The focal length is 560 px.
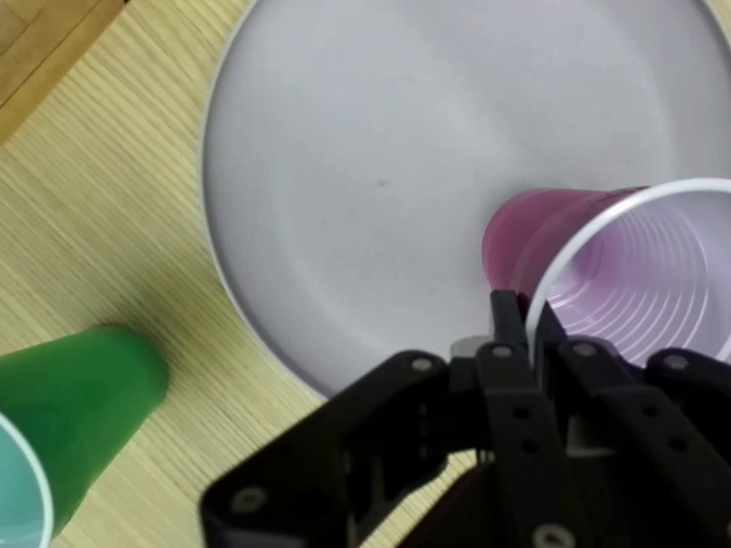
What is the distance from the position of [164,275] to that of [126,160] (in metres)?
0.062

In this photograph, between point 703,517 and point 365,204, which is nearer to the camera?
point 703,517

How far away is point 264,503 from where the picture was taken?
3.32 inches

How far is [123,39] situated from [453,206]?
7.27 inches

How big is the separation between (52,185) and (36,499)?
156mm

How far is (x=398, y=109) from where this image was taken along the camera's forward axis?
0.272 m

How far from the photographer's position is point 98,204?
12.12 inches

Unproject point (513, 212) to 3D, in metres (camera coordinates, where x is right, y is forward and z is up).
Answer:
(0.065, 0.240, 0.027)

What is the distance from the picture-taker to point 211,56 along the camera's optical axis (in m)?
0.284

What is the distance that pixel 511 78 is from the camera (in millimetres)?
261

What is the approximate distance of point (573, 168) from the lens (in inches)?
10.46

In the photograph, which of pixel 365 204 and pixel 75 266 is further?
pixel 75 266

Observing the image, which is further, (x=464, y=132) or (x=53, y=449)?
(x=464, y=132)

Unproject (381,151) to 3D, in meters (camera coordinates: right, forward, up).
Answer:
(0.008, 0.277, 0.061)

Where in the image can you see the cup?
(531,227)

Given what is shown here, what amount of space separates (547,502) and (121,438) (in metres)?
0.247

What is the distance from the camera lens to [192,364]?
12.62 inches

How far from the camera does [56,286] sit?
1.054ft
